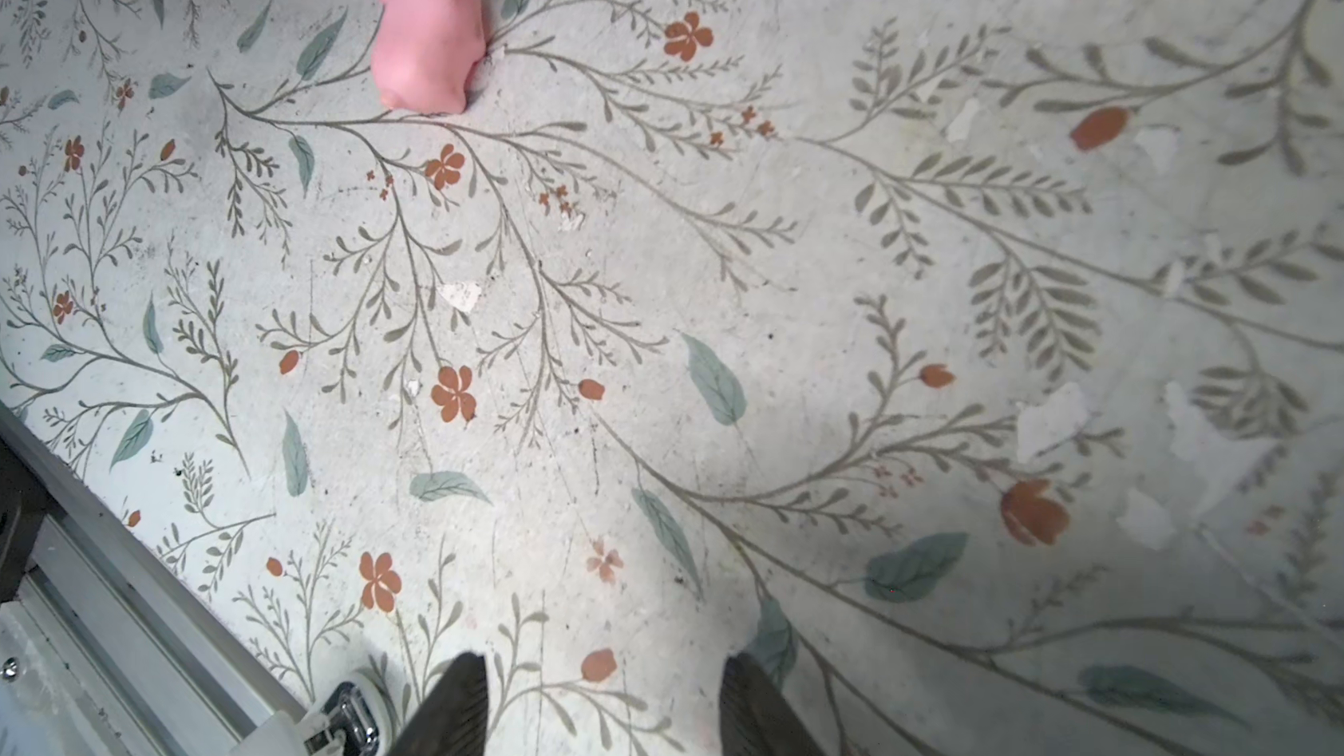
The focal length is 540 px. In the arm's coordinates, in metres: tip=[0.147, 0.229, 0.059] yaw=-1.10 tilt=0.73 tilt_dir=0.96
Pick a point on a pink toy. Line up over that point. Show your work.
Pink toy: pixel (428, 50)
Going straight down, the gripper lands at: (674, 613)
Gap right in the image ~ -0.066 m
Gap up in the image ~ 0.154 m
Image right, in the arm's axes = (cos(yaw), sin(yaw)) = (cos(-1.10), sin(-1.10)) = (0.454, -0.891)
Image up, in the arm's axes = (-sin(yaw), cos(yaw)) = (0.891, 0.454)
Move = gap right * image right + gap up * image up = -0.066 * (0.454, -0.891) + 0.154 * (0.891, 0.454) = (0.107, 0.129) m
Target = tip + move = (0.147, 0.229) + (0.107, 0.129) = (0.254, 0.358) m
Length of the move = sqrt(0.107**2 + 0.129**2) = 0.168 m
Lined up before moving (within 0.02 m)? 0.168 >= 0.02, so no
